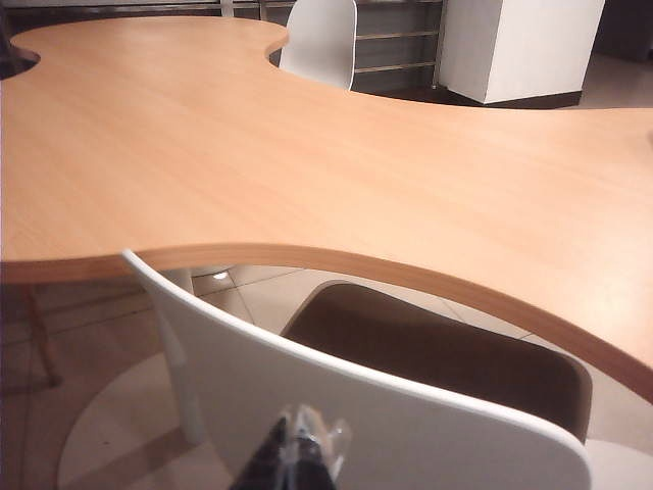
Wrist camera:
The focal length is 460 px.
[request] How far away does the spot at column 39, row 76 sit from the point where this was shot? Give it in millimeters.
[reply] Around 930 millimeters.
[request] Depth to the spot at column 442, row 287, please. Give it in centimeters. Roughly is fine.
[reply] Around 38 centimeters.
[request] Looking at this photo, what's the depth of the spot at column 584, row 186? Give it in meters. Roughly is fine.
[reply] Around 0.52 meters.
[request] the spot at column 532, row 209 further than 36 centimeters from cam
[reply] Yes.
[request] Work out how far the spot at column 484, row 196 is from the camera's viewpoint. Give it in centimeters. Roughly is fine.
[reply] Around 49 centimeters.
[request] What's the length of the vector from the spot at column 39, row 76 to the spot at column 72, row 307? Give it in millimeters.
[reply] Around 934 millimeters.
